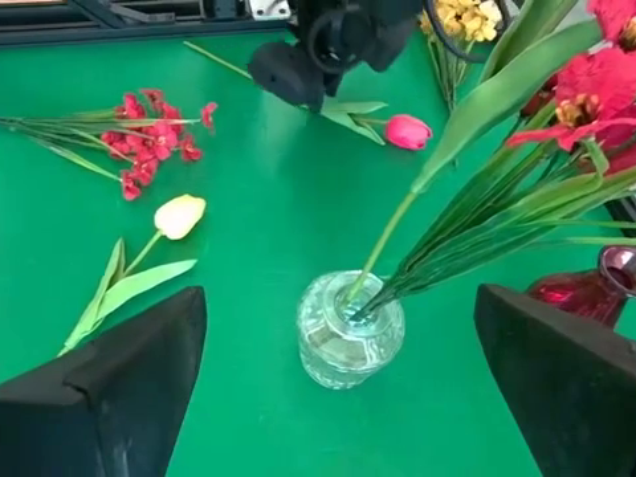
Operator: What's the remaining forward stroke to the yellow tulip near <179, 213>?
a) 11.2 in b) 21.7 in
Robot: a
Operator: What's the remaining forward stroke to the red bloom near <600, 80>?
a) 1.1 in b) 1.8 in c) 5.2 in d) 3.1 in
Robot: a
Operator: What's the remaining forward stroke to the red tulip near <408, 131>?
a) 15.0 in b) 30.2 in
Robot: a
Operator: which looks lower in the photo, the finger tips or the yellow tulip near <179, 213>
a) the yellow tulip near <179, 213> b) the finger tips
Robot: b
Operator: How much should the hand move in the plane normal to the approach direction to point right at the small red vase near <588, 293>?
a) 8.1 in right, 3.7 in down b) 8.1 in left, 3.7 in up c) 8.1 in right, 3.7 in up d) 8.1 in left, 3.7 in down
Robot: a
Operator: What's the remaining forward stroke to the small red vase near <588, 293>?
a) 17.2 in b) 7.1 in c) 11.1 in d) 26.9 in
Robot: b
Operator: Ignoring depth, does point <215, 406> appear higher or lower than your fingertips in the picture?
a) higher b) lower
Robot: b
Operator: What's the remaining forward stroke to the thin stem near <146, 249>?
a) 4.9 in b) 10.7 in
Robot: b
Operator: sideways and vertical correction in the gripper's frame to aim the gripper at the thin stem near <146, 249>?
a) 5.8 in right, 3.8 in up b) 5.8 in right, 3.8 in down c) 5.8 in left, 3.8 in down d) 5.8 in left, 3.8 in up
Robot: c
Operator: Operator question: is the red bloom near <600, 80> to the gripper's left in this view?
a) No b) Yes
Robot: a
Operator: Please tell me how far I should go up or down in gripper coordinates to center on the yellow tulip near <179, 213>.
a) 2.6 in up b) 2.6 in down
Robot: b
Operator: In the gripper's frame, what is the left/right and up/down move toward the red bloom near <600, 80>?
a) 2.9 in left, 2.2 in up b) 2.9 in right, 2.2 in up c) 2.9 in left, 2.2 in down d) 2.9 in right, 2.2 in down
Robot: b
